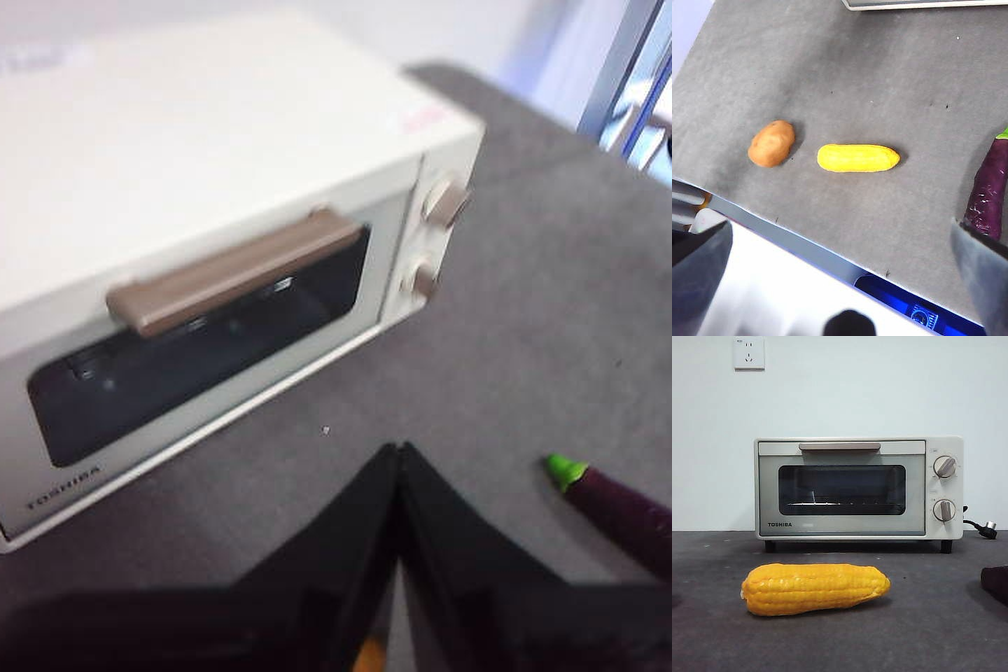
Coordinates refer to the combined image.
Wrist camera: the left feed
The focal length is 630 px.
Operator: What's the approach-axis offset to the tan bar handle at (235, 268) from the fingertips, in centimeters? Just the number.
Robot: 19.5
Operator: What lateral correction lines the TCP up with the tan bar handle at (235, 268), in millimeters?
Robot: left by 79
